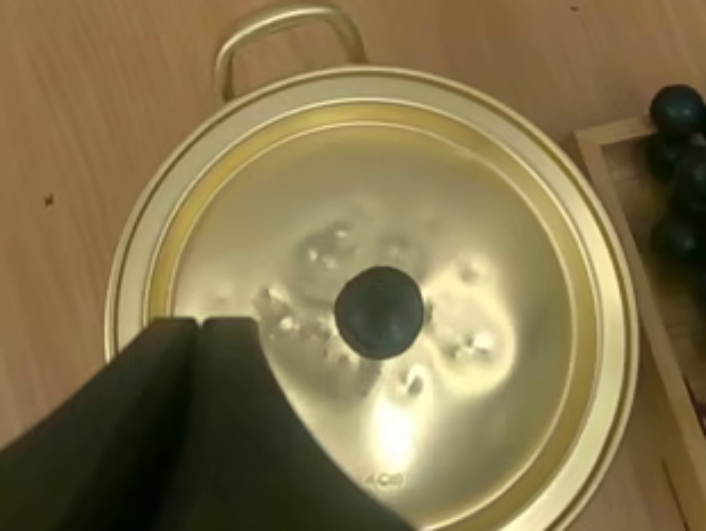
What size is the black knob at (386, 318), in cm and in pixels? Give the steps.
Physical span ≈ 2.6 cm
Edge pixels: (349, 281), (410, 342)
Span in the image = √((410 − 349)² + (342 − 281)²) = 86 px
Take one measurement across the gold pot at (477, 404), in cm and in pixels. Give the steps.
Physical span ≈ 16.8 cm
Edge pixels: (183, 145), (615, 445)
Span in the image = √((615 − 183)² + (445 − 145)²) = 526 px
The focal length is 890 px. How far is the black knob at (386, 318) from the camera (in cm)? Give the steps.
Distance = focal length × physical span ÷ span in the image = 890 × 2.6 ÷ 86 = 26.9 cm
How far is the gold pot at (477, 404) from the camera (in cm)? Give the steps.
Distance = focal length × physical span ÷ span in the image = 890 × 16.8 ÷ 526 = 28.4 cm
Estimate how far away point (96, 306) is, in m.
0.36
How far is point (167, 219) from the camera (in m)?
0.29
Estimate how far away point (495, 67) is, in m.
0.39
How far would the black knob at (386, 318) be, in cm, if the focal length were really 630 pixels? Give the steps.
Distance = focal length × physical span ÷ span in the image = 630 × 2.6 ÷ 86 = 19.0 cm
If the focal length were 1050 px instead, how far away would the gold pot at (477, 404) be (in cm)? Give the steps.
Distance = focal length × physical span ÷ span in the image = 1050 × 16.8 ÷ 526 = 33.5 cm
